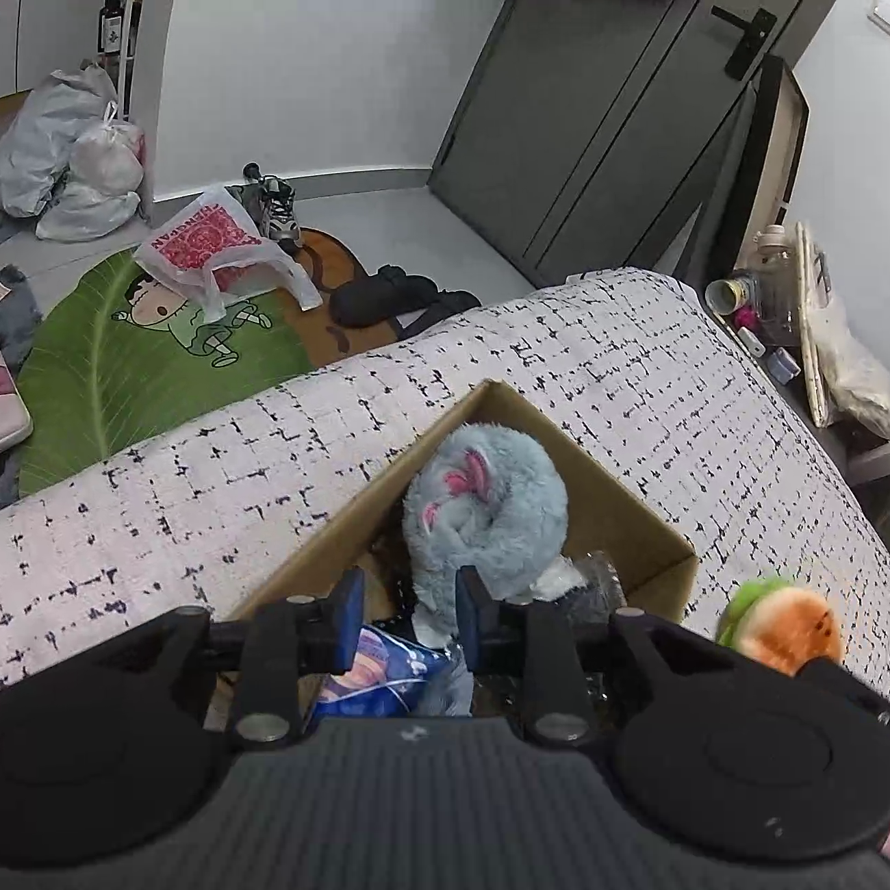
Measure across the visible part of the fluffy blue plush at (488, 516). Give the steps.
Physical size ≈ 8.2 cm
Opposite edges: (408, 549), (565, 485)
Size in pixels = √((565 − 408)² + (549 − 485)²) = 170 px
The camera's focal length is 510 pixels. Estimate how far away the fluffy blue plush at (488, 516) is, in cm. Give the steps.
Depth = focal length × physical size / size in pixels = 510 × 8.2 / 170 = 24.6 cm
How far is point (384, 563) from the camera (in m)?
0.29
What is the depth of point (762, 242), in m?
0.70
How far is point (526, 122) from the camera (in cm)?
119.2
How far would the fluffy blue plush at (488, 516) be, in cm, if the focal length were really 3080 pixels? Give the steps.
Depth = focal length × physical size / size in pixels = 3080 × 8.2 / 170 = 148.6 cm
